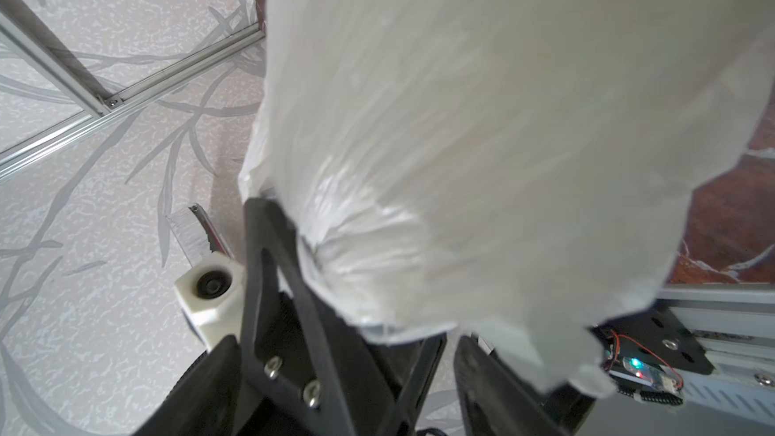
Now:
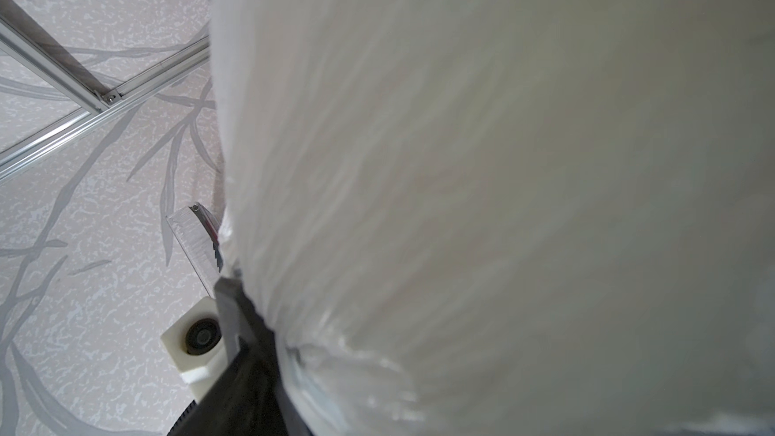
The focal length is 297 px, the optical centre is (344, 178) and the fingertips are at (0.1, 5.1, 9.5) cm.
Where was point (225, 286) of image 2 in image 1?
[255, 202]
